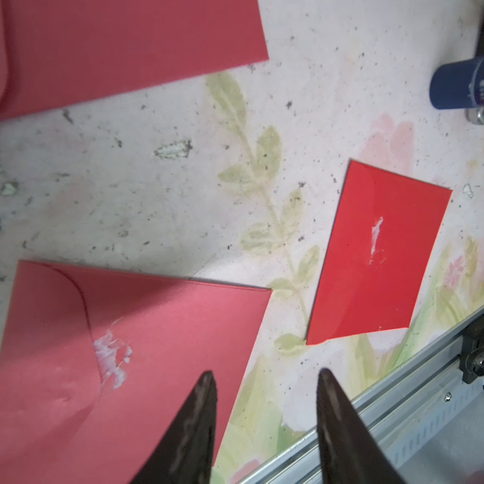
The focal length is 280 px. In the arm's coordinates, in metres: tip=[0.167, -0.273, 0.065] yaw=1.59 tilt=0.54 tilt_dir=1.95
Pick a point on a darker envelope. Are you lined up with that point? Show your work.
Darker envelope: at (116, 353)
Where the gripper would land: (214, 308)
Gap right in the picture ≈ -0.045 m
Gap up in the picture ≈ -0.008 m
Picture right, in the arm's axes = (cos(yaw), sin(yaw)) = (cos(1.59), sin(1.59)) = (-0.019, 1.000)
Picture up, in the arm's axes = (-sin(yaw), cos(yaw)) = (-1.000, -0.019)
Move = gap right × picture right + gap up × picture up = -0.045 × (-0.019, 1.000) + (-0.008) × (-1.000, -0.019) = (0.009, -0.045) m
Goal = tip + move = (0.167, -0.273) + (0.009, -0.045) = (0.176, -0.318) m
Distance to move = √(0.009² + (-0.045)²) = 0.046 m
Lined up (within 0.02 m)? 0.046 ≥ 0.02, so no
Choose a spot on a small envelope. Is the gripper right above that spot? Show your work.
Small envelope: at (378, 254)
Where the gripper would land: (214, 308)
Gap right in the picture ≈ 0.117 m
Gap up in the picture ≈ 0.006 m
Picture right, in the arm's axes = (cos(yaw), sin(yaw)) = (cos(1.59), sin(1.59)) = (-0.019, 1.000)
Picture up, in the arm's axes = (-sin(yaw), cos(yaw)) = (-1.000, -0.019)
Move = gap right × picture right + gap up × picture up = 0.117 × (-0.019, 1.000) + 0.006 × (-1.000, -0.019) = (-0.008, 0.117) m
Goal = tip + move = (0.167, -0.273) + (-0.008, 0.117) = (0.159, -0.156) m
Distance to move = √((-0.008)² + 0.117²) = 0.117 m
Lined up (within 0.02 m)? 0.117 ≥ 0.02, so no
